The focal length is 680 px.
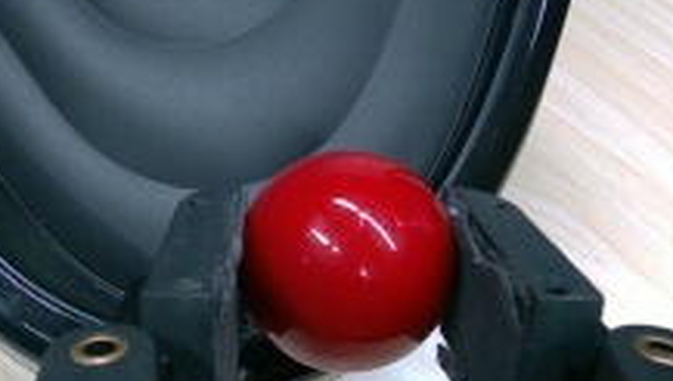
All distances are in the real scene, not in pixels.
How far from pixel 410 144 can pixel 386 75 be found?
16 mm

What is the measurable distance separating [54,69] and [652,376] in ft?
0.445

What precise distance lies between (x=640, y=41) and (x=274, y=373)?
288mm

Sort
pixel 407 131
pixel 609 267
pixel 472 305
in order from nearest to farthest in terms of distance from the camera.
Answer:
1. pixel 472 305
2. pixel 407 131
3. pixel 609 267

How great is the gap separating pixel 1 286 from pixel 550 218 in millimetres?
220

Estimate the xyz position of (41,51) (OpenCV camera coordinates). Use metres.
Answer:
(-0.069, -0.033, 0.154)

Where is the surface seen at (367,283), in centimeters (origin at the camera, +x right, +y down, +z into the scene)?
(0.4, 1.2, 8.6)

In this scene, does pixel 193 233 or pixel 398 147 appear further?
pixel 398 147

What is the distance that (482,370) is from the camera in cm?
8.5

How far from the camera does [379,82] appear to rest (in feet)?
0.470

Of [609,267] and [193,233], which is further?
[609,267]

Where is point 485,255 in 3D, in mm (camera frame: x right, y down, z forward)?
(19, 8, 87)

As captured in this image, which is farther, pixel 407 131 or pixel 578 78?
pixel 578 78

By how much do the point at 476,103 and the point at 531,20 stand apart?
0.017 meters

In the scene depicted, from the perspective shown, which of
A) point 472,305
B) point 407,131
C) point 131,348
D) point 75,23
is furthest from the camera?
point 75,23

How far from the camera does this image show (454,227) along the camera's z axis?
96mm

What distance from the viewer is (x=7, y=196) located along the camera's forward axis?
0.116m

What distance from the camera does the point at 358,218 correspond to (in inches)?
3.42

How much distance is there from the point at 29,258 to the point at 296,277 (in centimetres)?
5.0

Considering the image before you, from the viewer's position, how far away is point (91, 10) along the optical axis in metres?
0.161

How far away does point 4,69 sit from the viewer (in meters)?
0.147

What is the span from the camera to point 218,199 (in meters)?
0.096

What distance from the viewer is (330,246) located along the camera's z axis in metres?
0.085
